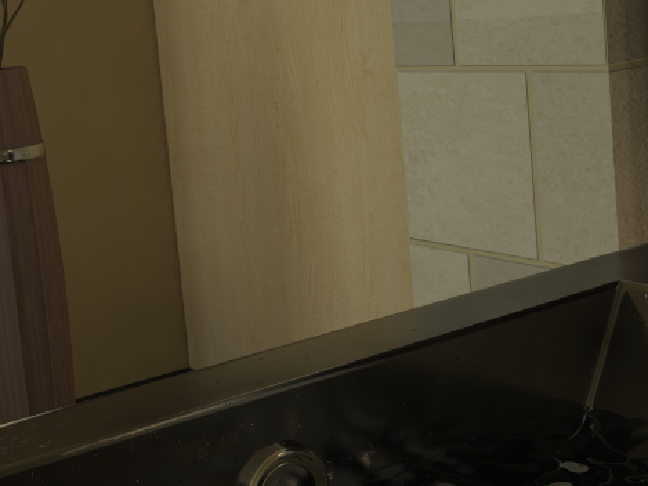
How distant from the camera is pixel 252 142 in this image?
315 centimetres

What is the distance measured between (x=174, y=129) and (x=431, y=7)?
151 centimetres

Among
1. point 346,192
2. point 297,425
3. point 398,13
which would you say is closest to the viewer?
point 297,425

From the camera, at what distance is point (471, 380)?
1.19 m

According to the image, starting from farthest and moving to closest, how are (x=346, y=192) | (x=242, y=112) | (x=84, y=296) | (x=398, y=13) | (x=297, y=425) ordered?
(x=84, y=296)
(x=242, y=112)
(x=346, y=192)
(x=398, y=13)
(x=297, y=425)

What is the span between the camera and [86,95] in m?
3.33

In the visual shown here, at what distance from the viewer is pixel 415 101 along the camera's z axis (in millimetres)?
2144

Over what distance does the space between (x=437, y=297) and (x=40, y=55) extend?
153 centimetres

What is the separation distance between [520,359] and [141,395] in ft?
1.27

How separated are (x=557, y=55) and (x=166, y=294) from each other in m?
1.92

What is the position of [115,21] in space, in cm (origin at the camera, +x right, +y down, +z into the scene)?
(-58, -62, 335)

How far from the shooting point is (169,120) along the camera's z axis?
3467mm

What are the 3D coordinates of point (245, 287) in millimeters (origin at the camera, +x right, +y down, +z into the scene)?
(-213, 120, 3311)

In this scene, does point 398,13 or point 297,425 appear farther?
point 398,13

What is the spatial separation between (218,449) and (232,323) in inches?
93.8

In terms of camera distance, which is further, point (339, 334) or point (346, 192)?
point (346, 192)

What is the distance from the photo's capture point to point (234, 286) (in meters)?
3.36

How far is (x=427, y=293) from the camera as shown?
2220 millimetres

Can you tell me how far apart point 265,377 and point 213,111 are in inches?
88.9

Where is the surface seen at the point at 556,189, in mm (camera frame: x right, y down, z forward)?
(354, -84, 1933)

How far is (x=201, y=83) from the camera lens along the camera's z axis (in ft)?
10.8

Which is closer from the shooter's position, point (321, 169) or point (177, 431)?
point (177, 431)

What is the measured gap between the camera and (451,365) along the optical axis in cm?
117
